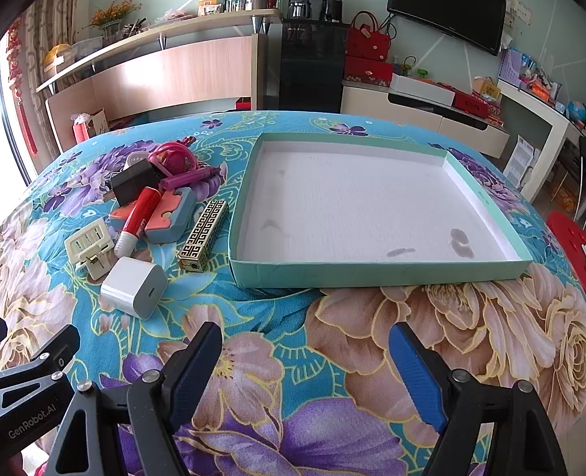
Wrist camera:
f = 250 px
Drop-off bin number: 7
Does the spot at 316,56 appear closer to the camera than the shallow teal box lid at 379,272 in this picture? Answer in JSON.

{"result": false}

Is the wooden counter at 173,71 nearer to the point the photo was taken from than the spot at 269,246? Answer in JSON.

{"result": false}

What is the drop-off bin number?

The drop-off bin number is 7.

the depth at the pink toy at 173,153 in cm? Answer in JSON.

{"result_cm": 28}

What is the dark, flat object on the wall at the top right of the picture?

It looks like a flat-screen TV.

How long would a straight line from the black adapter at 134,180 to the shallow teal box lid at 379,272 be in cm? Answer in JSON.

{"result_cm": 25}

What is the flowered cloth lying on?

The flowered cloth is lying on a table.

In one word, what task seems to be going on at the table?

Sorting

